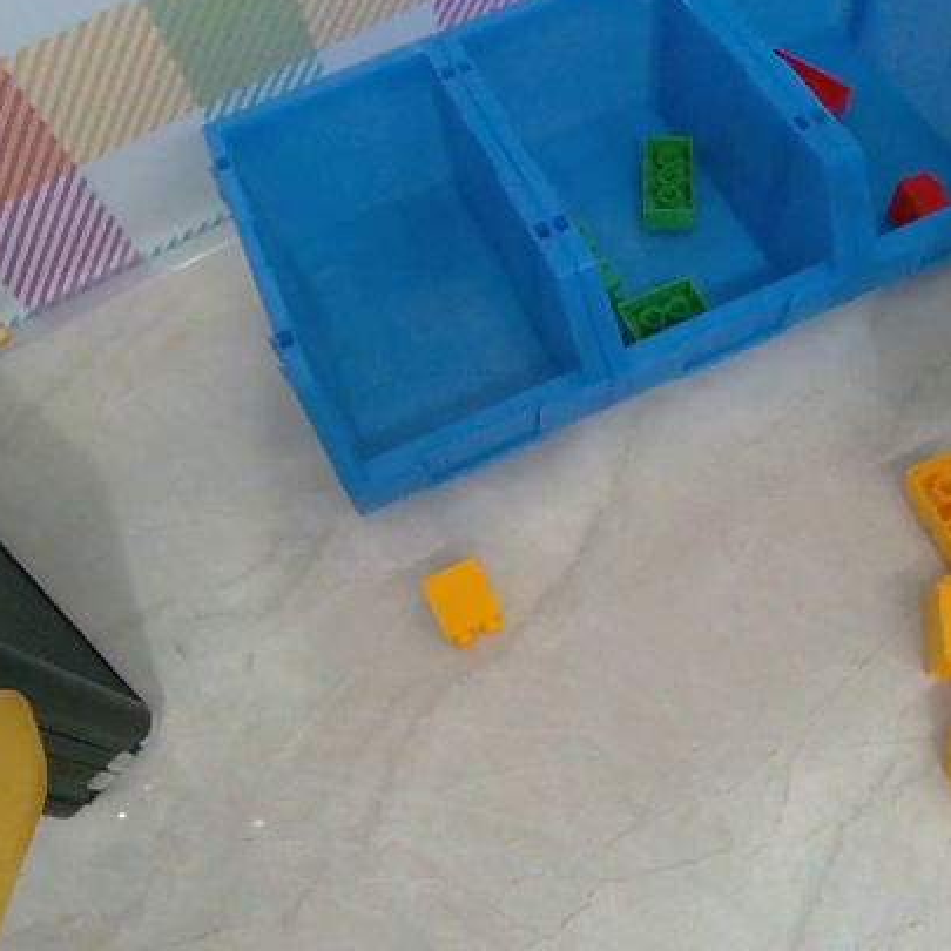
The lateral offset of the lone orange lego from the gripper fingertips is 1.4cm left.
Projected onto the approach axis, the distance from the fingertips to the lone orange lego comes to 31.3cm.
